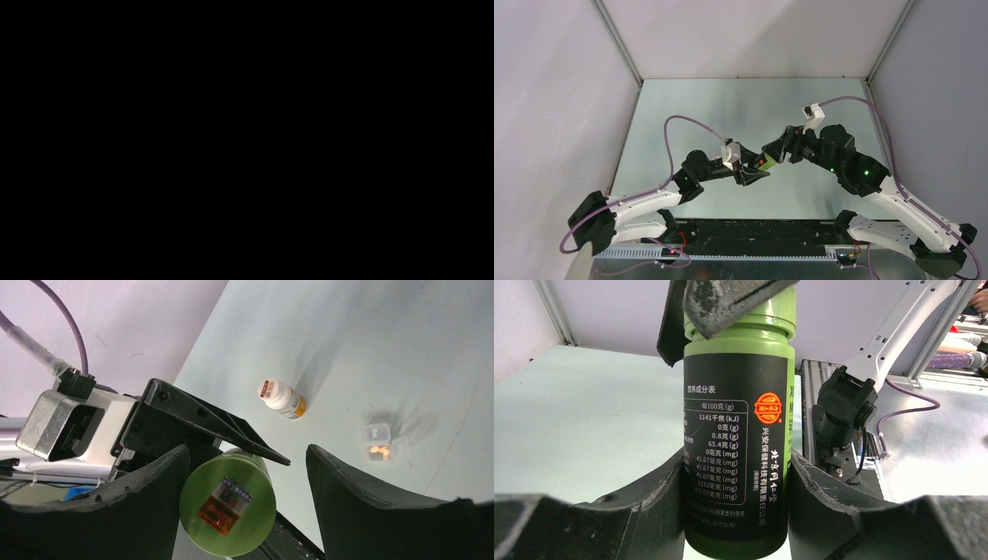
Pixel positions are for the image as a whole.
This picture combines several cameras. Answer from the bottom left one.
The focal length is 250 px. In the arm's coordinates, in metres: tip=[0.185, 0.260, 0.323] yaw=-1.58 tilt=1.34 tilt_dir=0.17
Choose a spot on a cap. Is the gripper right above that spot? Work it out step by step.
Cap: pixel (227, 504)
Going straight down, the gripper lands at: (371, 494)
Gap right in the image ≈ 0.000 m
Gap up in the image ≈ -0.032 m
Image right, in the arm's axes = (cos(yaw), sin(yaw)) = (cos(-1.58), sin(-1.58)) = (-0.009, -1.000)
Image up, in the arm's axes = (-sin(yaw), cos(yaw)) = (1.000, -0.009)
Move = gap right · image right + gap up · image up = 0.000 · (-0.009, -1.000) + (-0.032) · (1.000, -0.009) = (-0.032, 0.000) m
Target = tip + move = (0.185, 0.260) + (-0.032, 0.000) = (0.153, 0.260) m
Distance to move = √((-0.032)² + 0.000²) = 0.032 m
Lined up (within 0.02 m)? 0.032 ≥ 0.02, so no
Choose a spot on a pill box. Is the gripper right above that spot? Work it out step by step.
Pill box: pixel (381, 443)
Going straight down, the gripper lands at: (371, 494)
Gap right in the image ≈ 0.029 m
Gap up in the image ≈ 0.074 m
Image right, in the arm's axes = (cos(yaw), sin(yaw)) = (cos(-1.58), sin(-1.58)) = (-0.009, -1.000)
Image up, in the arm's axes = (-sin(yaw), cos(yaw)) = (1.000, -0.009)
Move = gap right · image right + gap up · image up = 0.029 · (-0.009, -1.000) + 0.074 · (1.000, -0.009) = (0.074, -0.030) m
Target = tip + move = (0.185, 0.260) + (0.074, -0.030) = (0.259, 0.230) m
Distance to move = √(0.074² + (-0.030)²) = 0.080 m
Lined up (within 0.02 m)? 0.080 ≥ 0.02, so no
